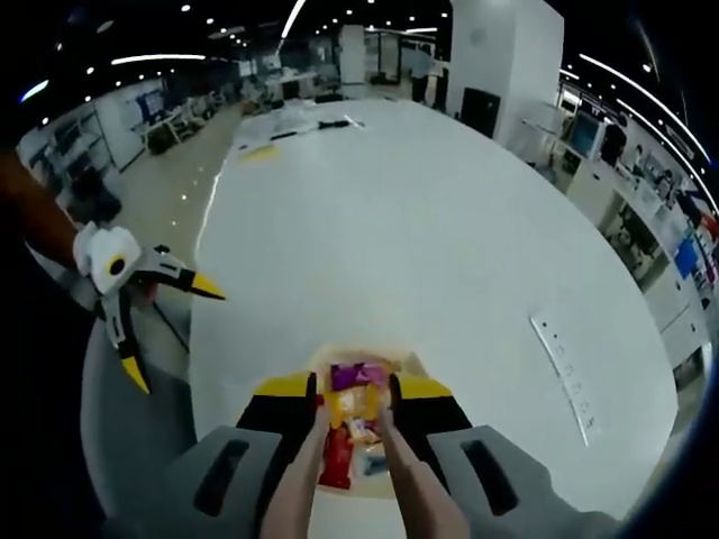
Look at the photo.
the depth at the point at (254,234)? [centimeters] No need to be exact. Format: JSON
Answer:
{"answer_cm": 48}
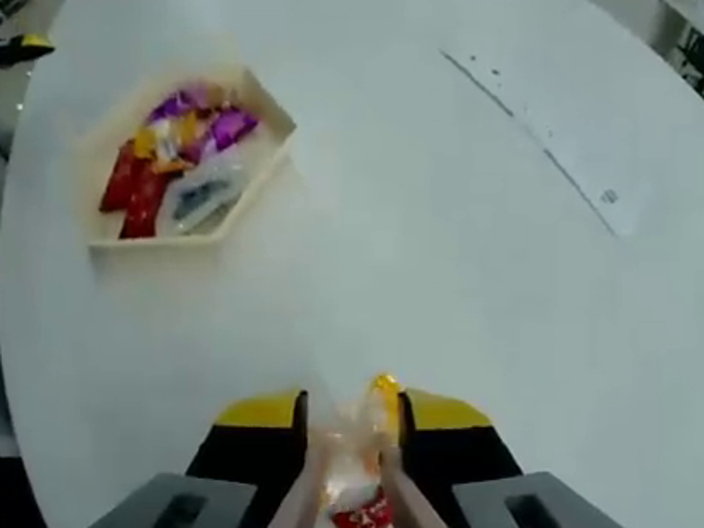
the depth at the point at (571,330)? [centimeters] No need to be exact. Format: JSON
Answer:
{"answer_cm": 25}
